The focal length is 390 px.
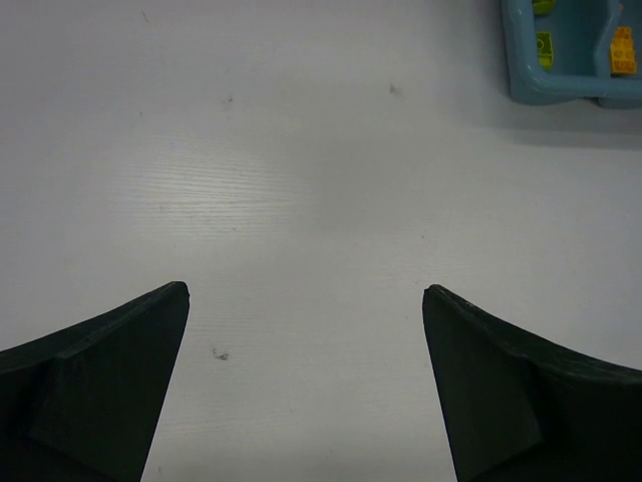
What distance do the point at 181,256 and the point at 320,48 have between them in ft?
0.940

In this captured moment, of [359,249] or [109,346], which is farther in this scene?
[359,249]

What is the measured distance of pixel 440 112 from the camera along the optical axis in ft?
1.536

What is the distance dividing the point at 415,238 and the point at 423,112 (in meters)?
0.153

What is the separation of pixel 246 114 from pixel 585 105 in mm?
433

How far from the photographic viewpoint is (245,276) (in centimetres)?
40.5

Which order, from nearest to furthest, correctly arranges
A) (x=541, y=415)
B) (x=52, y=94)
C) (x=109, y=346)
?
1. (x=541, y=415)
2. (x=109, y=346)
3. (x=52, y=94)

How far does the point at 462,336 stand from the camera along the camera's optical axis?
4.18 inches

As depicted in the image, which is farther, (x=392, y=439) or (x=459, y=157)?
(x=459, y=157)

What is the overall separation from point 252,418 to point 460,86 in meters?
0.447

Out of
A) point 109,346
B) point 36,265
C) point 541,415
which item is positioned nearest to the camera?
point 541,415

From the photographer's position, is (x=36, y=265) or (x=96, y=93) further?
(x=96, y=93)

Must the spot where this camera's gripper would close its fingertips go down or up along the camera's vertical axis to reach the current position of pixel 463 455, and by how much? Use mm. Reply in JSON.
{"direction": "down", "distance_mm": 40}

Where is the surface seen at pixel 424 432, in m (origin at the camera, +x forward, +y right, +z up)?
(0.409, 0.114, -0.195)

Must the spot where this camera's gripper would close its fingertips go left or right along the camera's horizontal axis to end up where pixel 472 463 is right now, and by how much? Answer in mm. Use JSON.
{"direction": "right", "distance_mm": 45}

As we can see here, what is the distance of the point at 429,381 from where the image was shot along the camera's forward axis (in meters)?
0.418

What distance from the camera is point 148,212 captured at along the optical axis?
15.75 inches

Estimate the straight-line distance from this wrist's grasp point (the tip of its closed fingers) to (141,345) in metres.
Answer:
0.059

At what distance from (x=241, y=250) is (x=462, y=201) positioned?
25.9 centimetres

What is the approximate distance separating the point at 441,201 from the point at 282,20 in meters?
0.281

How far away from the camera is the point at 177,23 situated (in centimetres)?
43.4

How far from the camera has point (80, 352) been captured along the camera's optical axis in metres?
0.084

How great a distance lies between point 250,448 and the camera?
382 mm

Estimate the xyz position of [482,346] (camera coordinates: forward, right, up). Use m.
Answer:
(0.093, 0.039, -0.024)

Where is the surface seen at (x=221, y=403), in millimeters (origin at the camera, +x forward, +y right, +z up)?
(384, -94, -153)

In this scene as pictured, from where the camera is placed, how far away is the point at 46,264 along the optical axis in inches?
14.89

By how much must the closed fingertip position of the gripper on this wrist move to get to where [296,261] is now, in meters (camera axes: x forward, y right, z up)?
(0.266, -0.016, 0.002)
